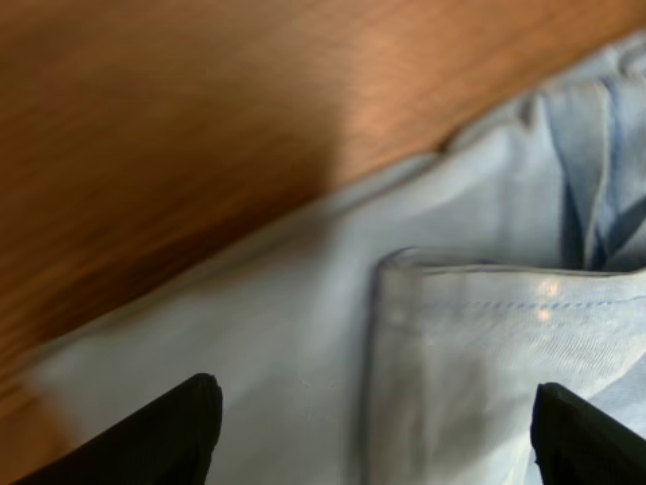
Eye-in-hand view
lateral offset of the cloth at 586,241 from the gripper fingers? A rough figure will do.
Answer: The off-center distance of the cloth at 586,241 from the gripper centerline is 8 centimetres to the right.
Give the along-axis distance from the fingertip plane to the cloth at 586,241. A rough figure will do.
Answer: The approach depth from the fingertips to the cloth at 586,241 is about 7 centimetres.
